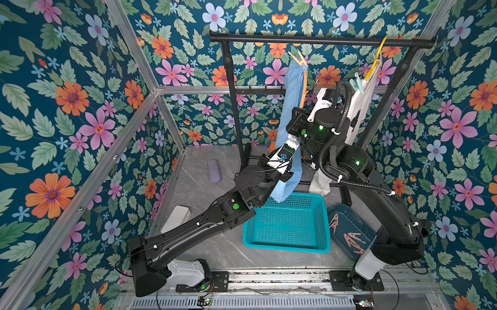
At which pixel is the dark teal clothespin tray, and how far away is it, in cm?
(348, 227), 89.0 cm
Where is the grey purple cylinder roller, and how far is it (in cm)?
(212, 164), 110.6 cm
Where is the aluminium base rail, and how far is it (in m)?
(248, 289), 0.732 m
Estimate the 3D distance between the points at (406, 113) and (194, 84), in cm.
103.3
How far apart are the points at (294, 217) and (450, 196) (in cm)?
60.2
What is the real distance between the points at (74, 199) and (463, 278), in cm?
127.4
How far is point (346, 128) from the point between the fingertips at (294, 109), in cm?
23.5
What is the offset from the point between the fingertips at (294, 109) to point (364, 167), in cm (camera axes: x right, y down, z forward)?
12.1, 17.2, -16.7
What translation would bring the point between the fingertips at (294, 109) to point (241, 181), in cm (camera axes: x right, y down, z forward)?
-14.4, 20.4, -14.5
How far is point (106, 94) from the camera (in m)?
0.685
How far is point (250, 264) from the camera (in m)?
0.799
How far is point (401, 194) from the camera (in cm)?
94.3
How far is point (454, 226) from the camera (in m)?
0.684
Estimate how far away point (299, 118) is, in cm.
47.7
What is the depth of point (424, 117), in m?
0.796
